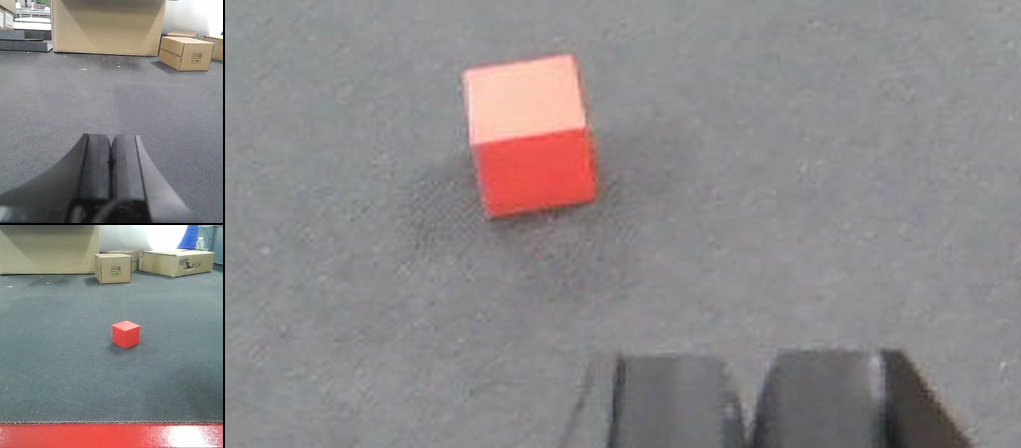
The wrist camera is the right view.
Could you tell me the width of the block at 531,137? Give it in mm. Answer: Somewhere near 36 millimeters.
